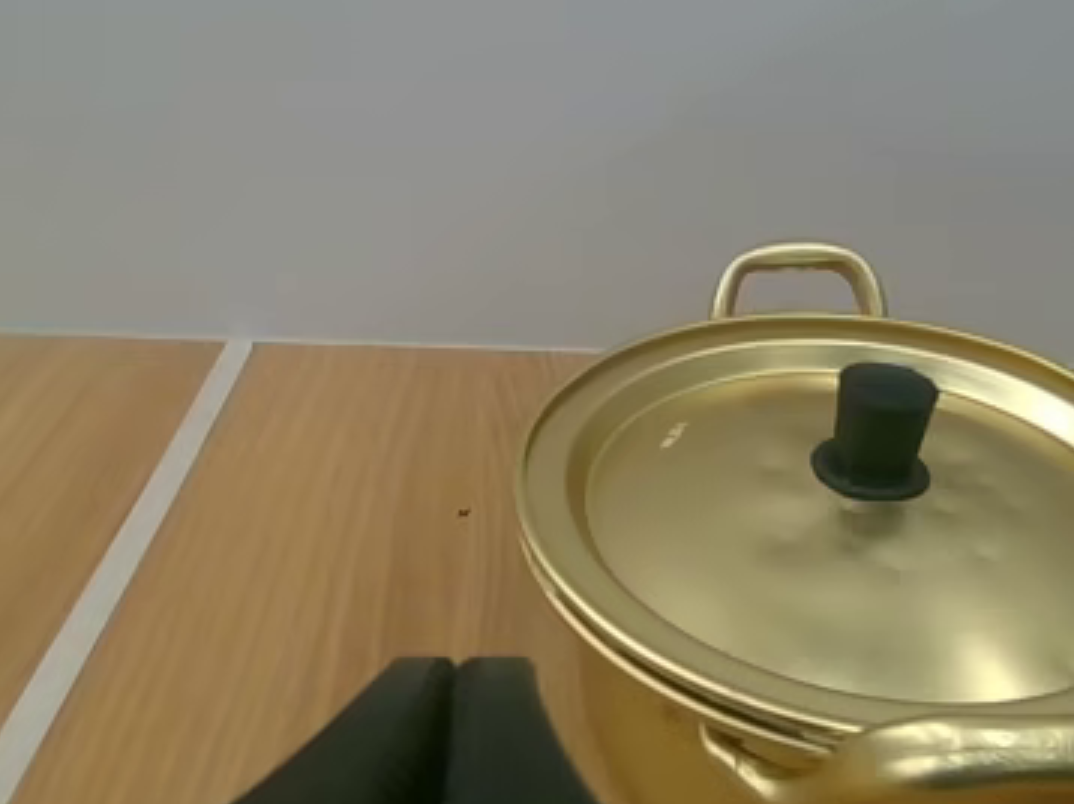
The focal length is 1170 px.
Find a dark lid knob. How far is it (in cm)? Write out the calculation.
Pixel: (886, 403)
Edges: (867, 500), (882, 363)
Size in the image = sqrt((882 - 867)^2 + (500 - 363)^2) = 138 px
Real size ≈ 3.2 cm
Depth = focal length * real size / size in the image = 1170 * 3.2 / 138 = 27.1 cm
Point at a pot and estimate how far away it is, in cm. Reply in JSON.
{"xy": [895, 583], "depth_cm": 24.5}
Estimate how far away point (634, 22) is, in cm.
41.5
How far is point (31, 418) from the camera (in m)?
0.432
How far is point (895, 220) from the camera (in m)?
0.454
